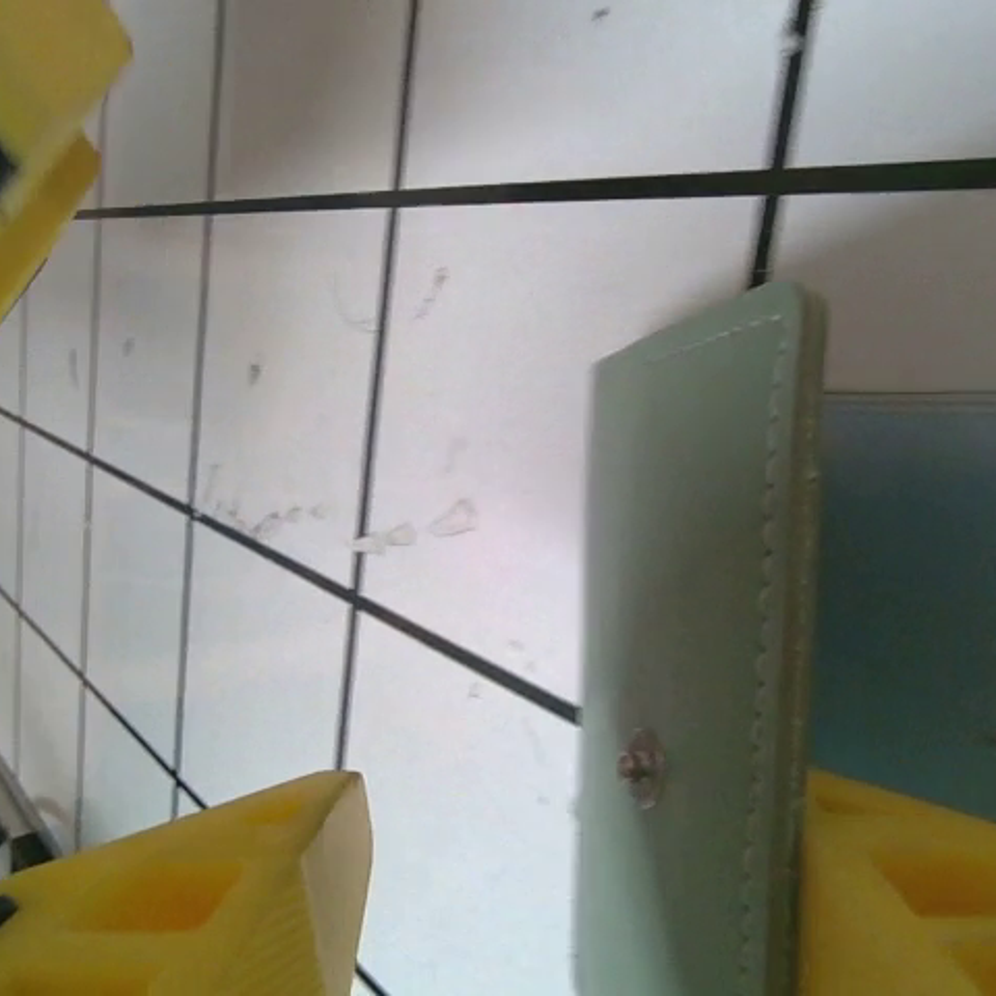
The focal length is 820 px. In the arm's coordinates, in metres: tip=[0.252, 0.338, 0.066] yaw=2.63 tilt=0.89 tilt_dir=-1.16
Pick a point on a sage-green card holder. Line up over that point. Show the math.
Sage-green card holder: at (679, 652)
Going straight down, the gripper lands at: (783, 722)
Gap right in the image ≈ 0.008 m, ignoring height (the point only appears left of the landing spot because of the viewpoint)
Gap up in the image ≈ 0.016 m
Image right, in the arm's axes = (cos(yaw), sin(yaw)) = (cos(2.63), sin(2.63)) = (-0.872, 0.490)
Image up, in the arm's axes = (-sin(yaw), cos(yaw)) = (-0.490, -0.872)
Move = gap right × image right + gap up × image up = 0.008 × (-0.872, 0.490) + 0.016 × (-0.490, -0.872) = (-0.015, -0.010) m
Target = tip + move = (0.252, 0.338) + (-0.015, -0.010) = (0.237, 0.328) m
Length of the move = √((-0.015)² + (-0.010)²) = 0.018 m
Lined up already (within 0.02 m)? 0.018 < 0.02, so yes
